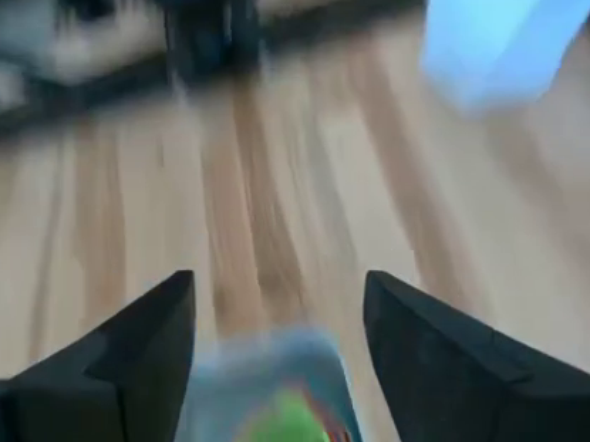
- Estimate, in the real 3D scene, the distance from point (506, 250) to point (496, 326).
- My estimate is 2.1 inches.
- what depth is point (496, 326) at
- 12.2 inches.
- What's the camera depth reading for point (202, 90)?
- Roughly 19.1 inches from the viewpoint.
- Which is nearer in depth, point (61, 108) or point (506, 250)?
- It looks like point (506, 250) is nearer.
- distance from camera to point (47, 270)?
- Depth: 16.9 inches.
- How far off is point (587, 51) from whoever took this picture?
- Somewhere near 16.2 inches.
- How far into the scene is point (78, 215), counting from the camera?
- I'd say 17.8 inches.
